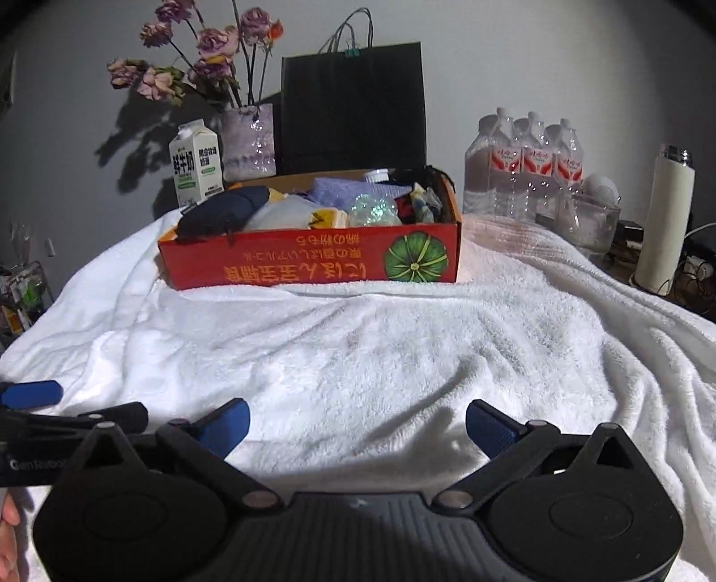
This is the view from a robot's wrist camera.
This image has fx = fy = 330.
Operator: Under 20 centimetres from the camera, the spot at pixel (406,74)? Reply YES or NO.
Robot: NO
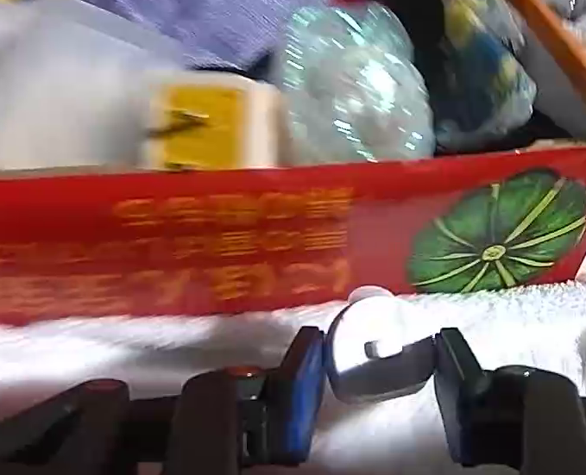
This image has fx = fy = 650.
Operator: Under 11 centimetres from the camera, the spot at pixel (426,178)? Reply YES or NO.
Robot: NO
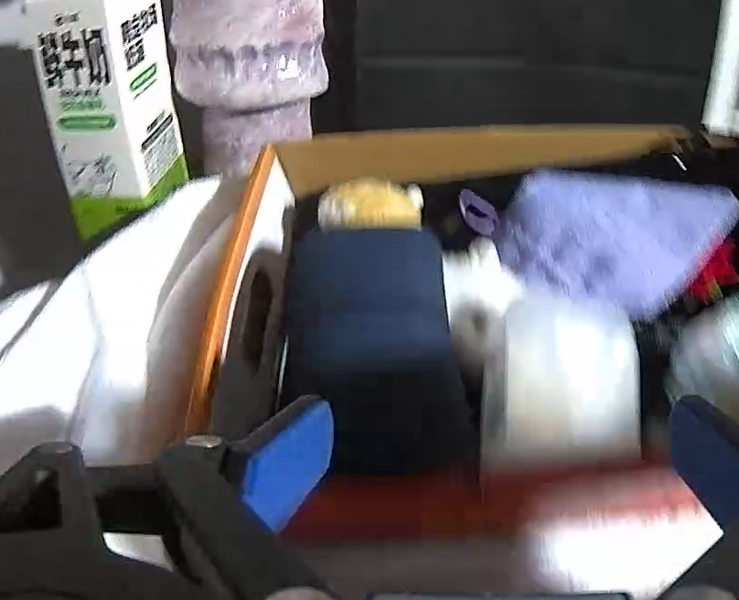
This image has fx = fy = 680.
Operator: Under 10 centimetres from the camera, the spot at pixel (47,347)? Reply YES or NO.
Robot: NO
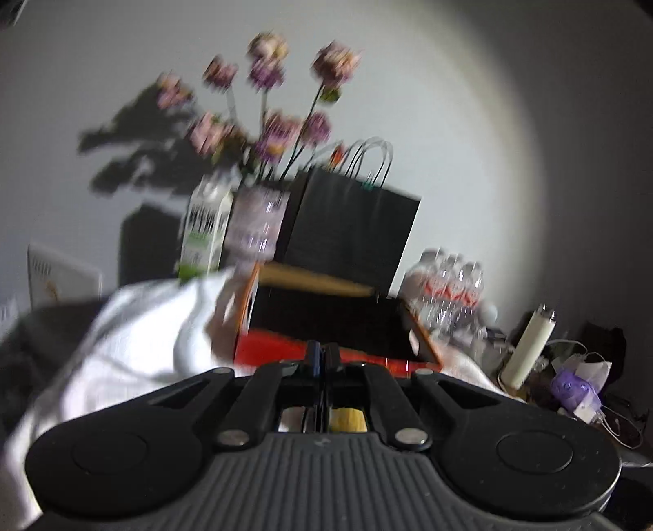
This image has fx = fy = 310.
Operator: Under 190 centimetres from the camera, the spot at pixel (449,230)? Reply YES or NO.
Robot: YES
